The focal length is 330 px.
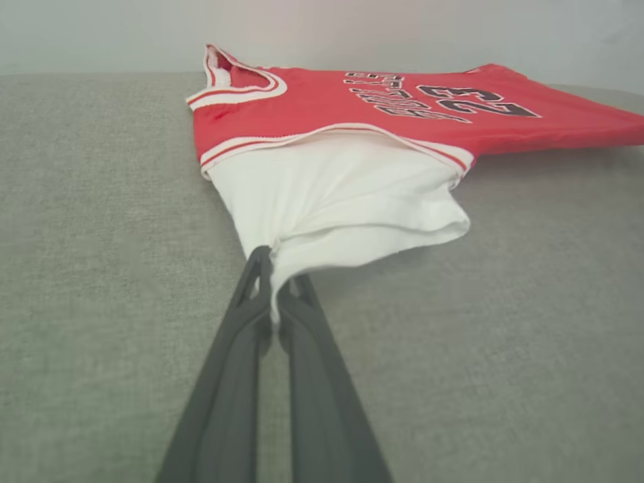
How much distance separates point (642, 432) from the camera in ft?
0.564

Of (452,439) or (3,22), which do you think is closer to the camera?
(452,439)

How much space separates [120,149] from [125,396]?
0.535 ft

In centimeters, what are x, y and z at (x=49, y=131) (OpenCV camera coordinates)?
(-19.7, -8.0, 21.3)

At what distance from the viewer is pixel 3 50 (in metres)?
0.380

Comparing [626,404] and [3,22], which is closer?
[626,404]

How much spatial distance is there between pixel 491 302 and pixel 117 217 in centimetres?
21.8

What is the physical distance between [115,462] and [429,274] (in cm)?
17.4

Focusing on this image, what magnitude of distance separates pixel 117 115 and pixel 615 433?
0.366 meters

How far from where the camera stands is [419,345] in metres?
0.171

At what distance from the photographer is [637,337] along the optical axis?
20.3 centimetres

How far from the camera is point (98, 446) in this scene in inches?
4.66

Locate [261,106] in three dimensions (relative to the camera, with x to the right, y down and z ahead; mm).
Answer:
(-46, -105, 248)

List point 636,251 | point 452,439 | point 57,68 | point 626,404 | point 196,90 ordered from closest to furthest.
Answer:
point 452,439
point 626,404
point 636,251
point 196,90
point 57,68

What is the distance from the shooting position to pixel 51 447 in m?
0.114

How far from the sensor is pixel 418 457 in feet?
0.473

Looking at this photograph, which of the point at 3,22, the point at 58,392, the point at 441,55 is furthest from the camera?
the point at 441,55

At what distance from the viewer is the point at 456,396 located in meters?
0.161

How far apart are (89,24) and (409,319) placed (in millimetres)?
527

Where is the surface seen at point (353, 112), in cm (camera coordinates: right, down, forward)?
(2.3, -9.9, 25.0)

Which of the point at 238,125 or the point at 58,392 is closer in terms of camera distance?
the point at 58,392

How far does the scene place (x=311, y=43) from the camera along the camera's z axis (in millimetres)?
491

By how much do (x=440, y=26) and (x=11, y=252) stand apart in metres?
0.624
